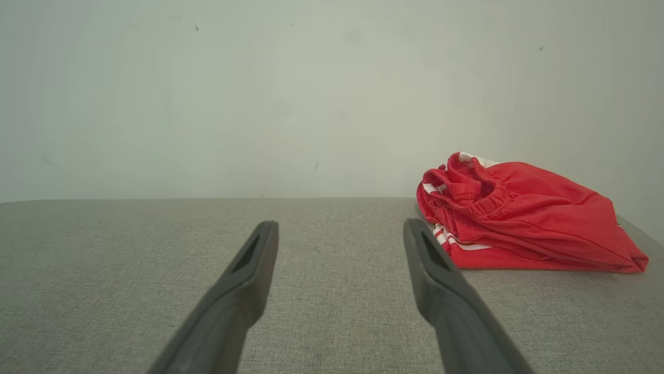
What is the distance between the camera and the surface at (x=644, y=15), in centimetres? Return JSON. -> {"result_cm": 43.9}
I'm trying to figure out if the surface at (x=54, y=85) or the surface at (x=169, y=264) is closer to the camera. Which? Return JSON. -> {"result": "surface at (x=169, y=264)"}
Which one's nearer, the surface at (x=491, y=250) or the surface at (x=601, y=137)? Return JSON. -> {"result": "surface at (x=491, y=250)"}
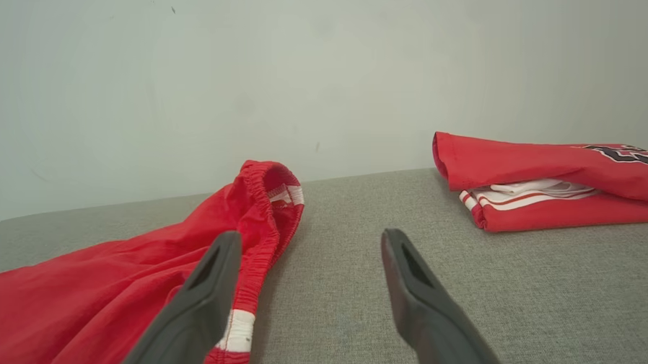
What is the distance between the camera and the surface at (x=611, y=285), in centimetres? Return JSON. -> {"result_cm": 21.8}
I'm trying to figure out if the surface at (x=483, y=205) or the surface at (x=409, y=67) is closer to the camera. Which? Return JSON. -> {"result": "surface at (x=483, y=205)"}
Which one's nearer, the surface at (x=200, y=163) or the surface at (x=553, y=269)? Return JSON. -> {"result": "surface at (x=553, y=269)"}
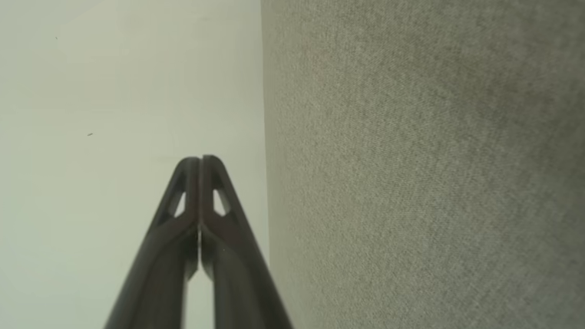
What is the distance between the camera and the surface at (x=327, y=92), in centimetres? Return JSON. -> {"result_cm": 22.0}
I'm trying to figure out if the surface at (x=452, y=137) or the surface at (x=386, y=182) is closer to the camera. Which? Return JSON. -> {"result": "surface at (x=452, y=137)"}
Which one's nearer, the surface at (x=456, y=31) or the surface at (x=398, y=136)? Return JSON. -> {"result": "surface at (x=456, y=31)"}
